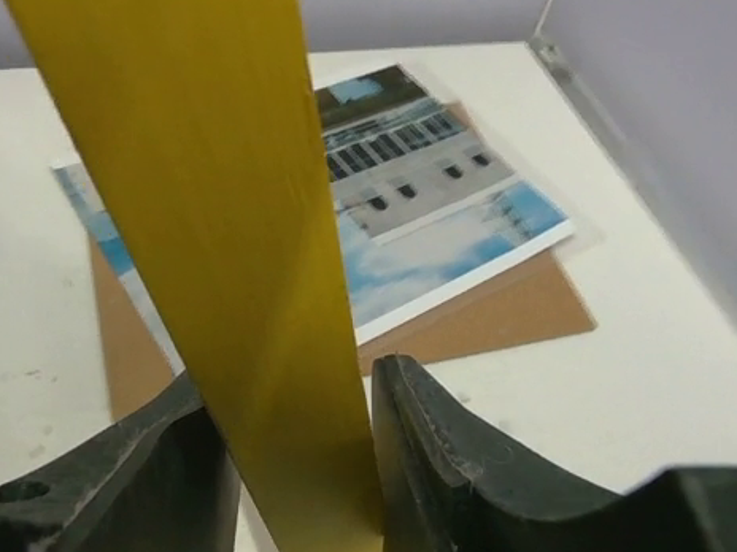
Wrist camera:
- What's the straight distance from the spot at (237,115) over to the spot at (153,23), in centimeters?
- 1.2 cm.
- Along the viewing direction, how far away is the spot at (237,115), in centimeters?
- 6.9 cm.
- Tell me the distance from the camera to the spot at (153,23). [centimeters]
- 6.1 cm.
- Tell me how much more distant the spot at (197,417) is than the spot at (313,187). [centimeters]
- 2.4 cm.
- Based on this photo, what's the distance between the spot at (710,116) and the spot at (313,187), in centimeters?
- 71.3 cm.
